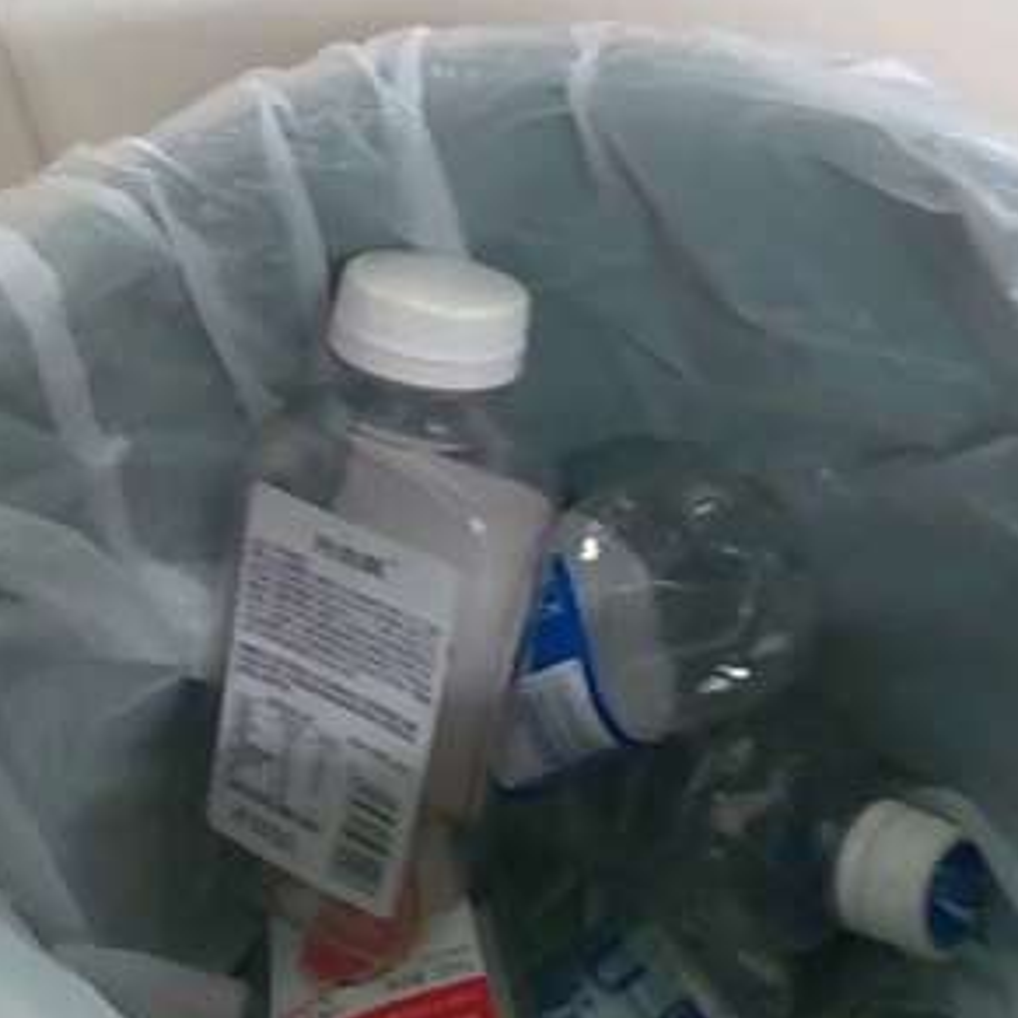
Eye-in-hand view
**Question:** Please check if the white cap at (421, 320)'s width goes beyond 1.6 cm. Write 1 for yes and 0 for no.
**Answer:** 1

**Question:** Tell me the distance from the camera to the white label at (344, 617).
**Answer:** 29.2 cm, roughly.

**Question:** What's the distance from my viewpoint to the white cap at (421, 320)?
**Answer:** The white cap at (421, 320) sits about 27.2 cm away.

